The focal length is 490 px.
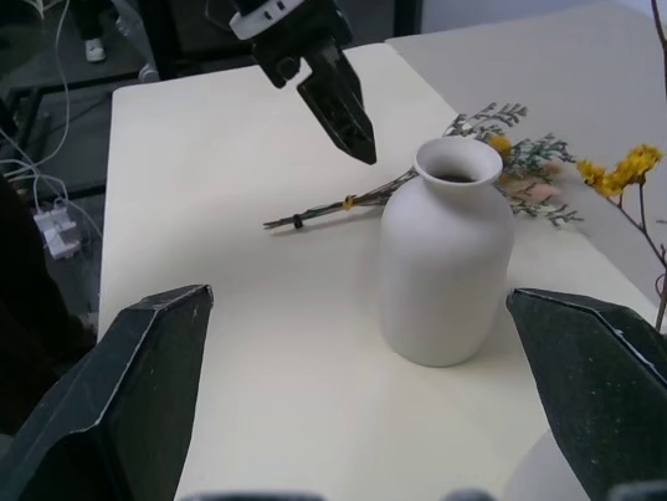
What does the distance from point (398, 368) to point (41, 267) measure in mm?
922

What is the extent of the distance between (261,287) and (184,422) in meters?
0.304

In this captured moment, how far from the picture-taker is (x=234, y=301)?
1.227ft

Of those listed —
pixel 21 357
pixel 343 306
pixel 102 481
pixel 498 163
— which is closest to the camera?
pixel 102 481

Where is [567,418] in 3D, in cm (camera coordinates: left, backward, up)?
(-4.0, -8.4, -2.9)

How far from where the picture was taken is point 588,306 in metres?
0.080

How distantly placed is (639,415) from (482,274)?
0.211 metres

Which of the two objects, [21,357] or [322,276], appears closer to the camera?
[322,276]

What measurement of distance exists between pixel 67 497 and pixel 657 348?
8.0 cm

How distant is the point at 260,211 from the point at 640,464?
404mm

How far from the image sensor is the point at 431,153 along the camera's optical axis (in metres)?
0.278

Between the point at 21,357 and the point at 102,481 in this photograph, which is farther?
the point at 21,357

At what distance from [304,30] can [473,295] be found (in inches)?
7.24

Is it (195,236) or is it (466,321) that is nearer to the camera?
(466,321)

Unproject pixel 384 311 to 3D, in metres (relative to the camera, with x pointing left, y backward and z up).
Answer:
(-0.034, -0.330, -0.041)

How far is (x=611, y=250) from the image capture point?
40.3cm

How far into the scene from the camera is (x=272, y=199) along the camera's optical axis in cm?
46.3

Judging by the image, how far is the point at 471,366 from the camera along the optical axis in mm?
331

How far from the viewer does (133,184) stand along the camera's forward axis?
0.488 metres

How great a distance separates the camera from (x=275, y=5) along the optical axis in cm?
26.8

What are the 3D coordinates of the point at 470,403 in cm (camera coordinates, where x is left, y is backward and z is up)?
(-8.7, -31.1, -9.7)

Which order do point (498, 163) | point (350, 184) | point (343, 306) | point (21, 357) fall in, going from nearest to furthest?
point (498, 163) → point (343, 306) → point (350, 184) → point (21, 357)

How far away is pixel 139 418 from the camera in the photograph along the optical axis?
65 millimetres
